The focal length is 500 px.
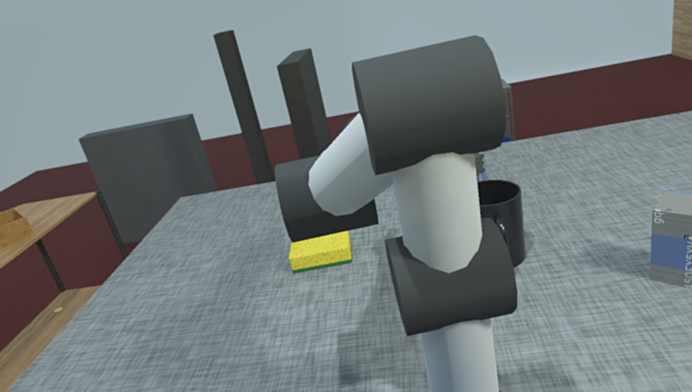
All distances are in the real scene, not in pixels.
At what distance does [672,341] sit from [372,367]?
0.335 metres

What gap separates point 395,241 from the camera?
39.7 centimetres

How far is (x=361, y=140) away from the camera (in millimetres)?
368

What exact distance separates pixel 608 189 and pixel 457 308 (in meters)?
0.654

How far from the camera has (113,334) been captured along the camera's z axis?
79.2cm

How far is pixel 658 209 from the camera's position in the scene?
610 mm

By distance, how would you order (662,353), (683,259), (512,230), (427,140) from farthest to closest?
(512,230) → (683,259) → (662,353) → (427,140)

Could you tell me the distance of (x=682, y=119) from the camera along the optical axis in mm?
1119

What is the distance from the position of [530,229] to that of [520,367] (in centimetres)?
31.7

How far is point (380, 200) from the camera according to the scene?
1052 mm

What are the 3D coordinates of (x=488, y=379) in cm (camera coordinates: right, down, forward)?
(11.9, 15.3, 42.0)

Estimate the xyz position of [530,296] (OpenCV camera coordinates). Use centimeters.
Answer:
(24.6, 13.4, 66.9)

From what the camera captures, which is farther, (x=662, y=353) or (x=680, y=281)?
(x=680, y=281)

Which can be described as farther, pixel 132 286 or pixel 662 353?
pixel 132 286

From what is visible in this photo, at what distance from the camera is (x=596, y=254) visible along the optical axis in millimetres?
726

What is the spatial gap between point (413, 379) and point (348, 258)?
0.292 m

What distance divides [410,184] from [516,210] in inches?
16.24

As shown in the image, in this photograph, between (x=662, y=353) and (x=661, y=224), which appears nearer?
(x=662, y=353)

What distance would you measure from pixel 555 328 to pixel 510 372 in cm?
9.2

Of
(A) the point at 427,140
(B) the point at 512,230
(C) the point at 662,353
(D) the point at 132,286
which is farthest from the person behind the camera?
(D) the point at 132,286

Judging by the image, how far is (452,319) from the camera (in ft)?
1.246

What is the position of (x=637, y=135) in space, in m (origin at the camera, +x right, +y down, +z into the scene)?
(0.631, -0.130, 1.087)

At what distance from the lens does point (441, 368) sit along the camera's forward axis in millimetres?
414
